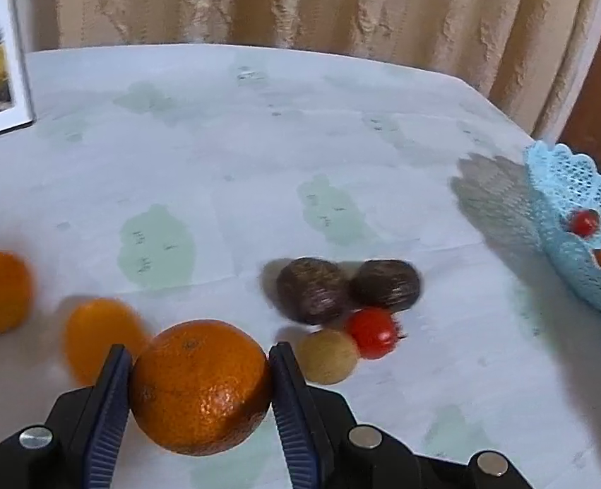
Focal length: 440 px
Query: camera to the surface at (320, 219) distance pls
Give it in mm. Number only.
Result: 294
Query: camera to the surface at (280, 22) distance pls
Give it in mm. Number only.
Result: 603
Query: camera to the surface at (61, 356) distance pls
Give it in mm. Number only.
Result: 176
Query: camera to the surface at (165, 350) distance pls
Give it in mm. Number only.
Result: 106
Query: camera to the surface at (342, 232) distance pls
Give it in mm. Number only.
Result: 290
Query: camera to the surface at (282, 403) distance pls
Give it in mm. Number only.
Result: 102
